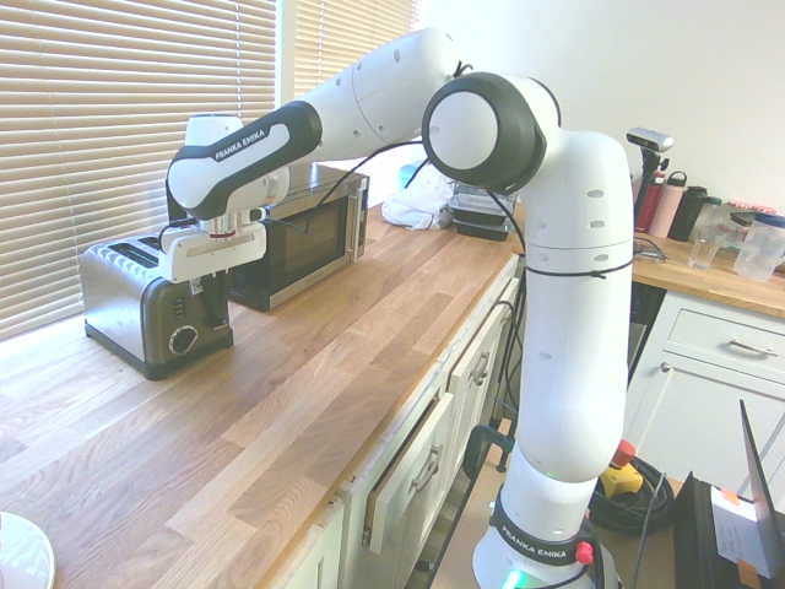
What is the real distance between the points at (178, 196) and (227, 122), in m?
0.16
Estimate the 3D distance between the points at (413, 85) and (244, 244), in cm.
47.4
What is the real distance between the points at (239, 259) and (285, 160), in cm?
33.7
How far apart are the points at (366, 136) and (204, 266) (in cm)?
39.5
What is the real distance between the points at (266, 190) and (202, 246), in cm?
16.7
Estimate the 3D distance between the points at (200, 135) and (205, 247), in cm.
17.8
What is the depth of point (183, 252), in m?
0.77
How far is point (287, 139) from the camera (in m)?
0.57
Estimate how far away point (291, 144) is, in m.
0.57
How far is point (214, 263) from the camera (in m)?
0.82
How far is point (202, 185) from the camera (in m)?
0.63
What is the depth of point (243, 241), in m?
0.87
